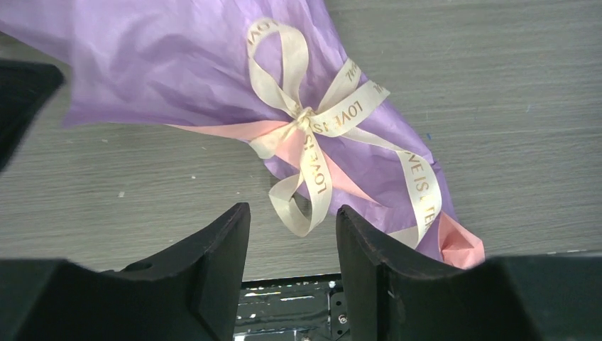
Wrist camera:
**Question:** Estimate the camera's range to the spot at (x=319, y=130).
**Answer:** 257 mm.

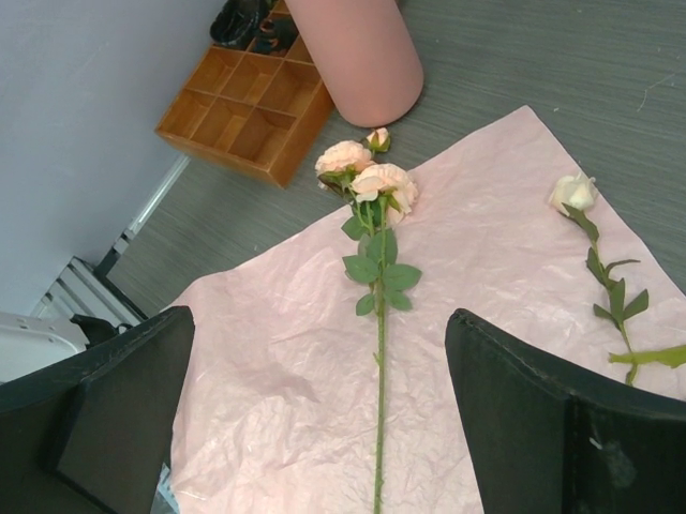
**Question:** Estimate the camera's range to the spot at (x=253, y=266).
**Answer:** 615 mm.

